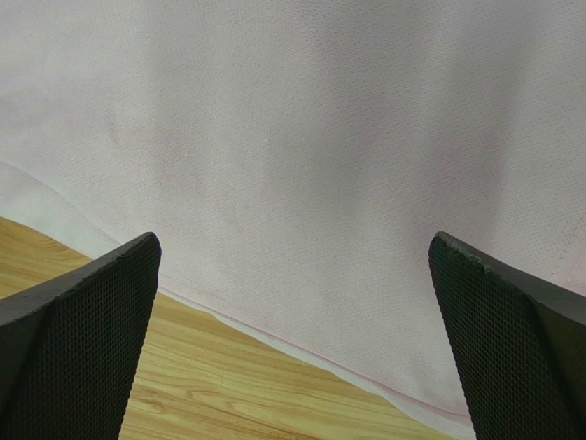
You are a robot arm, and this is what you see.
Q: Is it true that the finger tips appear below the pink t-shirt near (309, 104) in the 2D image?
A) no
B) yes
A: B)
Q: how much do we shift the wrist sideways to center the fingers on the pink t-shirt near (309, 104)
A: right: 0.5 cm
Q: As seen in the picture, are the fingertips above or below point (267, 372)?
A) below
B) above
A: B)
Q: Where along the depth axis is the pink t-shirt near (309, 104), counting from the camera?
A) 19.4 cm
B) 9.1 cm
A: A)
